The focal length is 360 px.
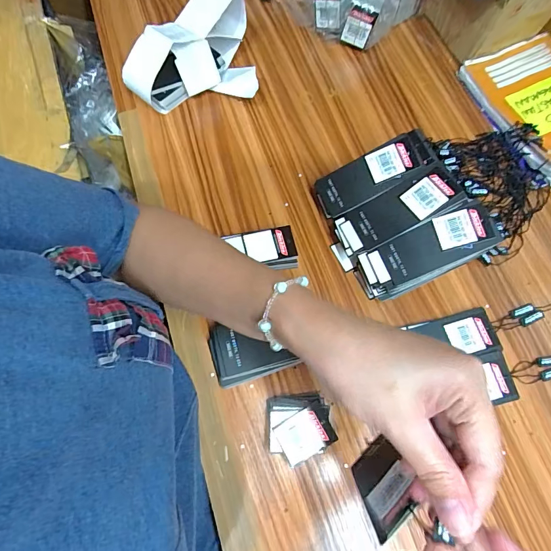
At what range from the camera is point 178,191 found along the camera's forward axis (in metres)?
0.449

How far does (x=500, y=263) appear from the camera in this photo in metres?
0.418

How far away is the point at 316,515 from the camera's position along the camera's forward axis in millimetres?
332

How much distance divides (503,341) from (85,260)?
40.2 centimetres

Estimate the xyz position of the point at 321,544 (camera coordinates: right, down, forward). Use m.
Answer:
(0.041, 0.240, 0.325)

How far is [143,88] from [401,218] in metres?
0.344

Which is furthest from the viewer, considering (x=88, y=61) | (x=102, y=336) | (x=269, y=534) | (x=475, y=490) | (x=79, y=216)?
(x=88, y=61)

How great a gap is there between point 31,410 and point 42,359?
2.3 centimetres

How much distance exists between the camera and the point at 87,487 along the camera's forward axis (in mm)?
176

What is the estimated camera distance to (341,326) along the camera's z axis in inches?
7.53

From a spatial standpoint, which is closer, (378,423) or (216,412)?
(378,423)

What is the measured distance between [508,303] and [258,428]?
303 mm

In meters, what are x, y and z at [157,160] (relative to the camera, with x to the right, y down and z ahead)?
(-0.147, -0.144, 0.454)

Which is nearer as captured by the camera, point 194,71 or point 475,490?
point 475,490

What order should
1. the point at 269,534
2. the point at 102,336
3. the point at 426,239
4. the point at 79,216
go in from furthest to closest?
the point at 426,239, the point at 269,534, the point at 79,216, the point at 102,336

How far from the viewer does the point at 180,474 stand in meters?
0.281

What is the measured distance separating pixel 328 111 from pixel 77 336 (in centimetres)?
44.0

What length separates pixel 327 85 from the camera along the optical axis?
0.499 meters

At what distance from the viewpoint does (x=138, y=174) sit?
0.444 m

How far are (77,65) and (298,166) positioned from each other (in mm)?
410

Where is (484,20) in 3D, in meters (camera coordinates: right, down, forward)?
(0.264, -0.323, 0.460)

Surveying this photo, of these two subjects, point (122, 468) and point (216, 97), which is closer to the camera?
point (122, 468)

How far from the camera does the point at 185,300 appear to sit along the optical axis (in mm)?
276
